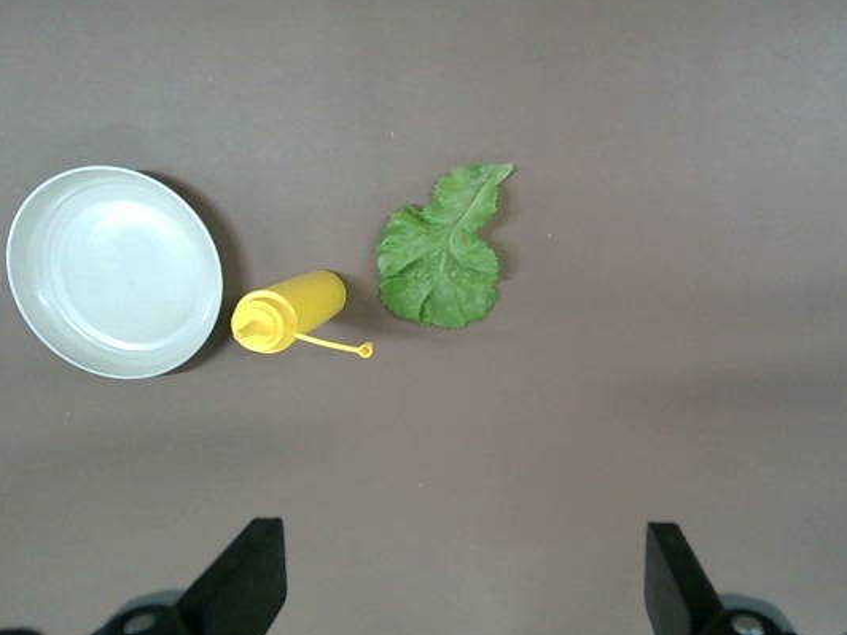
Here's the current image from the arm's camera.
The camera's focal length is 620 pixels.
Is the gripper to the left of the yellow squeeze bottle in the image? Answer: No.
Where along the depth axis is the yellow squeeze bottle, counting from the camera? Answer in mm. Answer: 445
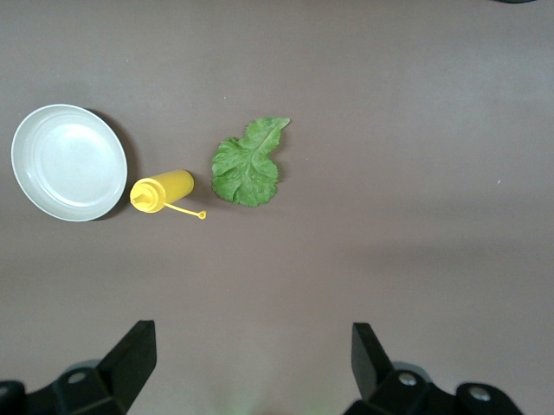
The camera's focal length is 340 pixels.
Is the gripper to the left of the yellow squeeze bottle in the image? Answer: No.
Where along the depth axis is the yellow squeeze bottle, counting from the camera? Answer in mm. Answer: 440
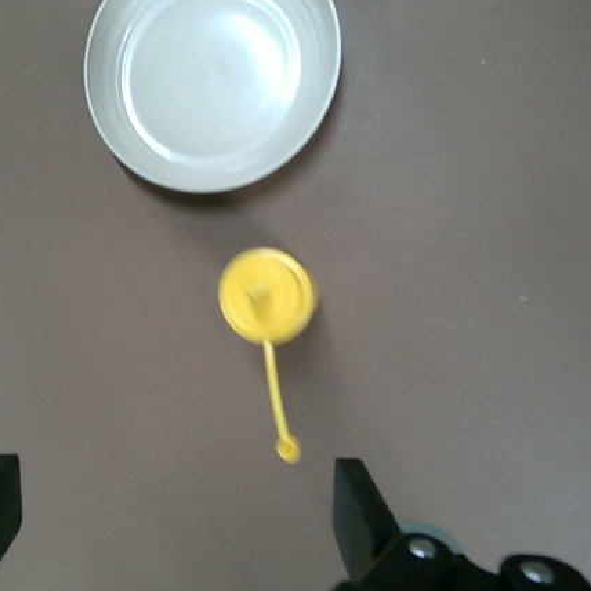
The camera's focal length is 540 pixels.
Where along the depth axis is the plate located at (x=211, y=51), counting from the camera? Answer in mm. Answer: 415
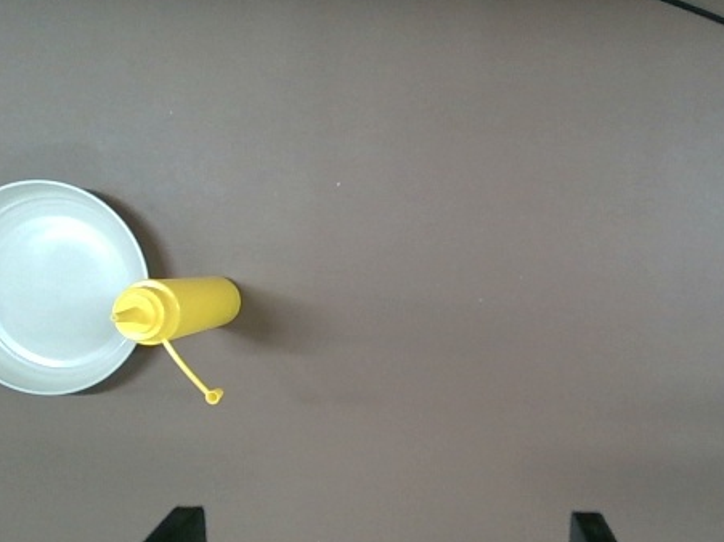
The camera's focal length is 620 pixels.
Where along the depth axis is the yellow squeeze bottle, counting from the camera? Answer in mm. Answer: 437
